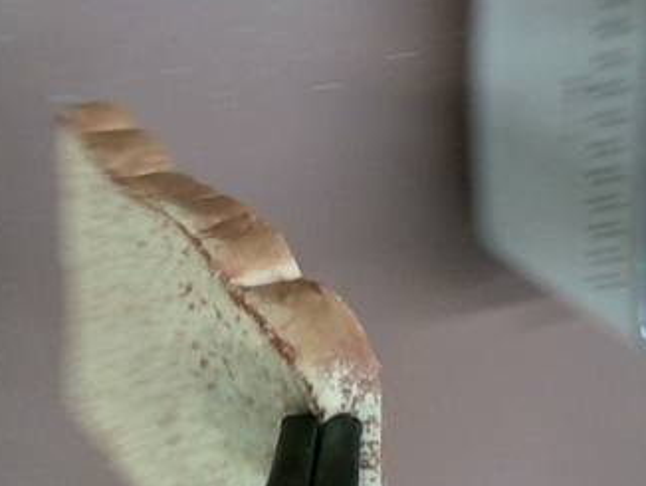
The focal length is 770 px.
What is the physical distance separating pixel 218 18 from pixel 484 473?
371mm

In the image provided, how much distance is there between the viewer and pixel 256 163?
0.435 metres

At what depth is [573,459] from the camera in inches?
23.19

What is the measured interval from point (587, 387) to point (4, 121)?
43.4cm

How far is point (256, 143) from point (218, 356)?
0.270 meters

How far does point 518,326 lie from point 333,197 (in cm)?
17.1

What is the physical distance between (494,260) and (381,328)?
88 mm

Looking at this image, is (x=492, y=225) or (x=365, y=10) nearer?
(x=365, y=10)

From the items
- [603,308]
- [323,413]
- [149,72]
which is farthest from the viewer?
[149,72]

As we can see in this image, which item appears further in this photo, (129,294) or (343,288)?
(343,288)

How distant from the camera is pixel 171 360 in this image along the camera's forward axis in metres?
0.188

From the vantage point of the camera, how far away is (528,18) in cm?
37.2

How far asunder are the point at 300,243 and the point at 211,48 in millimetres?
125

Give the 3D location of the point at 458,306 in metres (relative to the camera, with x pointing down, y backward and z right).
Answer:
(0.042, -0.509, 0.090)

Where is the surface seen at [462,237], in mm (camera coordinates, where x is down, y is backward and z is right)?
(-4, -492, 90)

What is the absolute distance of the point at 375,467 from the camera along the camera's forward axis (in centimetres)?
15.3

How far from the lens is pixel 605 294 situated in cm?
35.4

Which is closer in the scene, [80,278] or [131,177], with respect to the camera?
[131,177]

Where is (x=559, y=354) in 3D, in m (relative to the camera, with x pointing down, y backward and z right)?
(0.080, -0.550, 0.171)

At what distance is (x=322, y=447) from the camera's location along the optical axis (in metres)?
0.148

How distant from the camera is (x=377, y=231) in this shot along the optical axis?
0.472 metres

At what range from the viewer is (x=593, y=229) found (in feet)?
1.147

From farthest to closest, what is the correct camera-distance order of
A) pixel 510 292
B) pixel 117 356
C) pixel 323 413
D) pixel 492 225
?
pixel 510 292
pixel 492 225
pixel 117 356
pixel 323 413
